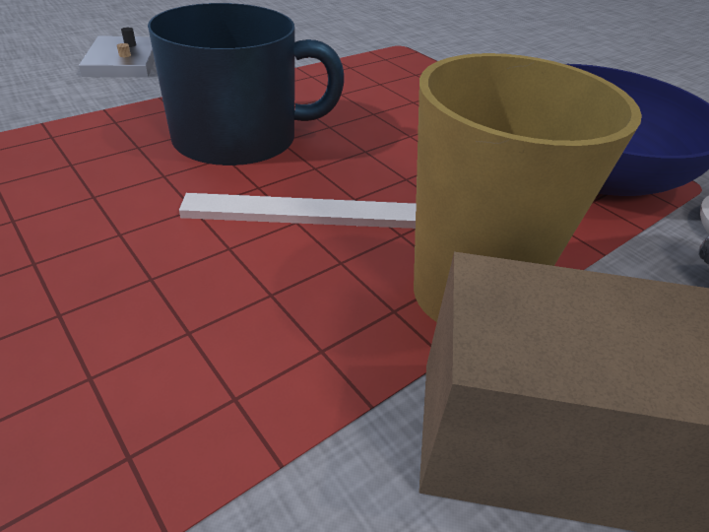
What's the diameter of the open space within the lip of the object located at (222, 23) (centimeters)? 7.7
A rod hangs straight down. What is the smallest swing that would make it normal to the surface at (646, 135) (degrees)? 42
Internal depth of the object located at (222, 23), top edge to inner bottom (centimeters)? 6.4
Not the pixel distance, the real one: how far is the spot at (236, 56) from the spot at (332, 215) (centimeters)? 9.4
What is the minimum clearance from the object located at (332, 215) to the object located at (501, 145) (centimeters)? 2.3
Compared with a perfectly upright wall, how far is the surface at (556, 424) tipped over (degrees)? 0
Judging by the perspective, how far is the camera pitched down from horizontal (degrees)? 41
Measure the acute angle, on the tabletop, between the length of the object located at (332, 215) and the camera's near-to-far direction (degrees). 86
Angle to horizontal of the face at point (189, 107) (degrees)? 89
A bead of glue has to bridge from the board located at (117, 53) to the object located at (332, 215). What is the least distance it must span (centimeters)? 17.2
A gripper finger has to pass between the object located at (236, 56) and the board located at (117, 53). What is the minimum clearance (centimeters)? 7.5
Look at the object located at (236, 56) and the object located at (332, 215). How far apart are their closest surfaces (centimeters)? 3.7
